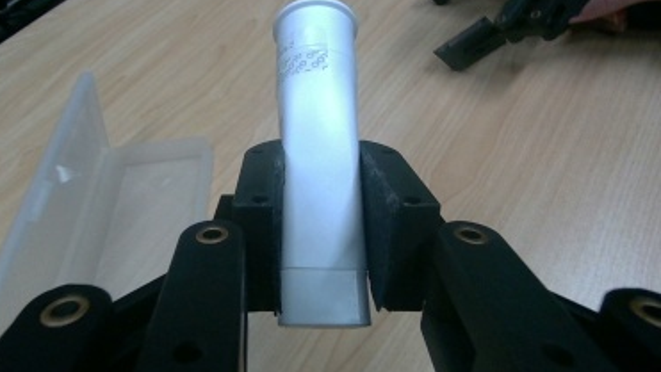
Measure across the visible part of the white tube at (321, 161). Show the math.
Actual size ≈ 1.9 cm
Edges: (286, 162), (359, 160)
Size in pixels = √((359 − 286)² + (162 − 160)²) = 73 px
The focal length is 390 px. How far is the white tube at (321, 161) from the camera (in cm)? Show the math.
Distance from the camera = focal length × actual size / size in pixels = 390 × 1.9 / 73 = 10.2 cm
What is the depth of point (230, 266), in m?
0.065
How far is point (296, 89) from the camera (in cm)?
10.9
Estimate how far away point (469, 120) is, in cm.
25.3
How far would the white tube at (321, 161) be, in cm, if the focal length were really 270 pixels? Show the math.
Distance from the camera = focal length × actual size / size in pixels = 270 × 1.9 / 73 = 7.0 cm
